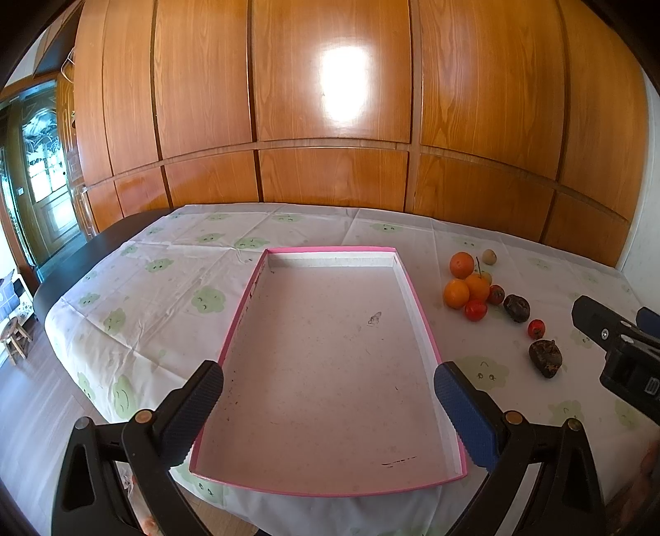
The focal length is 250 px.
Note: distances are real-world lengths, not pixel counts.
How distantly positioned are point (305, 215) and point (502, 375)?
0.46 m

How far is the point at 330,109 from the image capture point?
1.484 feet

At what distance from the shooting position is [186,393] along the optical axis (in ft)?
0.24

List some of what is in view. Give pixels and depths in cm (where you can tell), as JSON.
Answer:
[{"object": "stool", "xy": [14, 334]}, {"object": "shallow pink-rimmed tray", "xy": [412, 299], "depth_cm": 26.1}]

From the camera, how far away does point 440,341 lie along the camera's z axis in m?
0.25

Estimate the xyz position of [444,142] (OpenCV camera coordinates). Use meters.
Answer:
(0.248, -0.308, 0.431)

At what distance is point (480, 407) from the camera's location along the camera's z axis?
66 millimetres

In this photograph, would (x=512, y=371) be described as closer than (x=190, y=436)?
No

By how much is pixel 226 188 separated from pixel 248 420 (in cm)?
63.7

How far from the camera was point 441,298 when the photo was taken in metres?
0.30

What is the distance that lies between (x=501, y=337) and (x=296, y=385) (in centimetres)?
24.1

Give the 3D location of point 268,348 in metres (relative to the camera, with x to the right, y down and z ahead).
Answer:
(-0.058, 0.060, 0.241)

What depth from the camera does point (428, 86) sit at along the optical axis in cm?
36.4

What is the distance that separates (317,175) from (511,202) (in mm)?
471

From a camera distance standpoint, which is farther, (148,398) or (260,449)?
(148,398)

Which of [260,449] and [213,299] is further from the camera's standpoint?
[213,299]

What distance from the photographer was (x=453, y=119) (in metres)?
0.39

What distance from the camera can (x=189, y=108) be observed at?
19.55 inches
